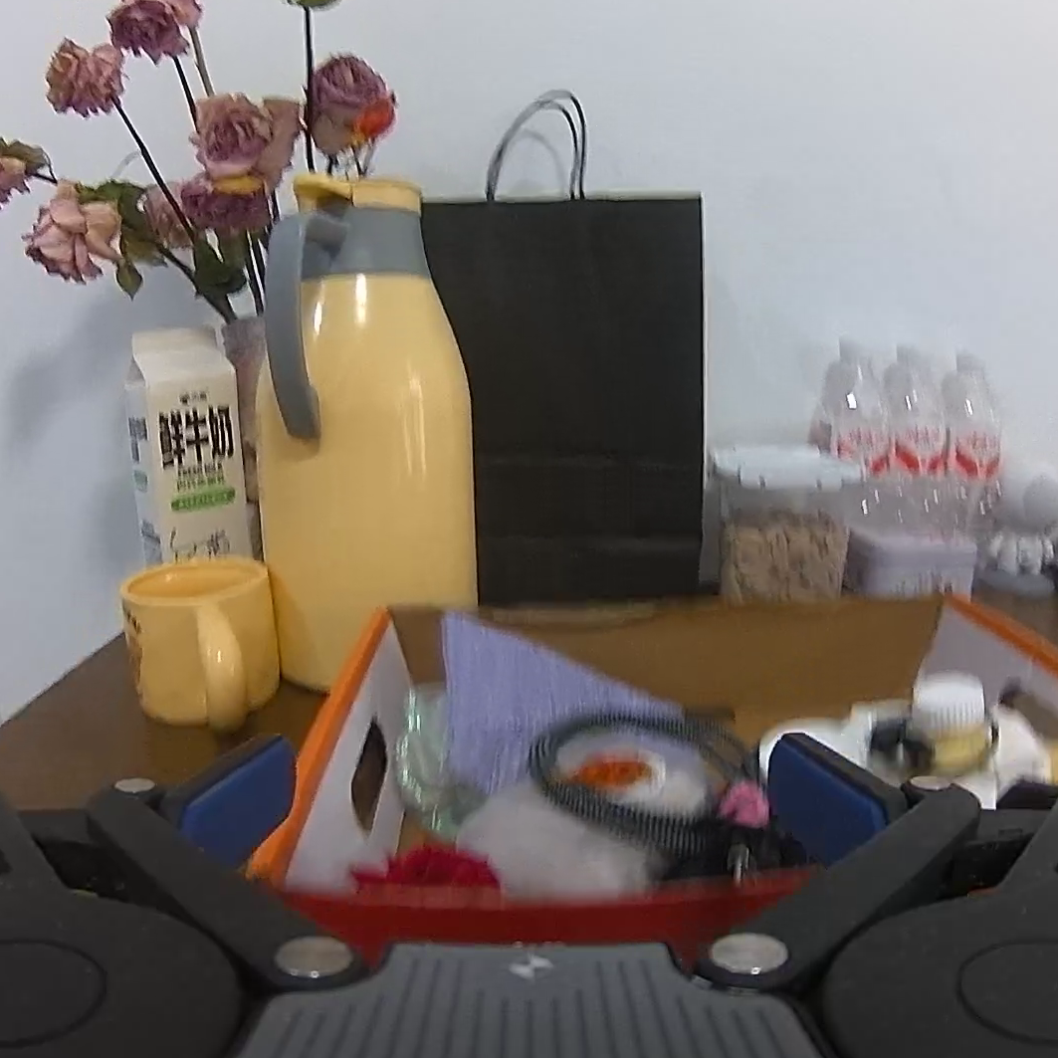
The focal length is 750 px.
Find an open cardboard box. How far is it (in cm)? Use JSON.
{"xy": [340, 689], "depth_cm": 28.4}
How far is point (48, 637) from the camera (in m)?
0.72
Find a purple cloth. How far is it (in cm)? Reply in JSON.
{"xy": [529, 689], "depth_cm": 32.4}
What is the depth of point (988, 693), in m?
0.34
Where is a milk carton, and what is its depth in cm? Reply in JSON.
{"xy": [186, 450], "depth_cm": 49.3}
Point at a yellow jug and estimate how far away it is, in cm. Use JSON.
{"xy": [370, 430], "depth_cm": 41.2}
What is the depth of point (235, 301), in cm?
54.5
